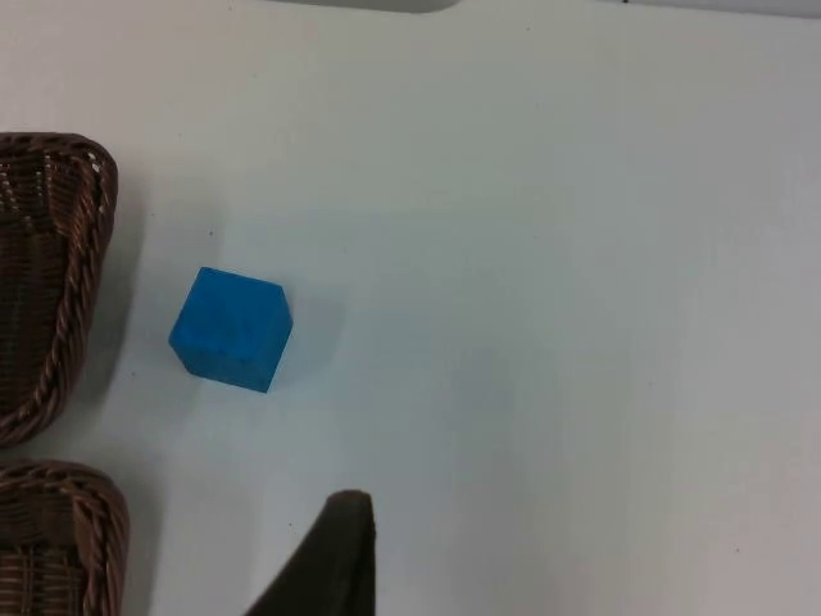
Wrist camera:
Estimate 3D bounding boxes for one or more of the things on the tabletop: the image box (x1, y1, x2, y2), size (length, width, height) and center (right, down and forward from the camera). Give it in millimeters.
blue cube: [169, 268, 292, 393], [52, 51, 49], [-100, 17, 451] mm

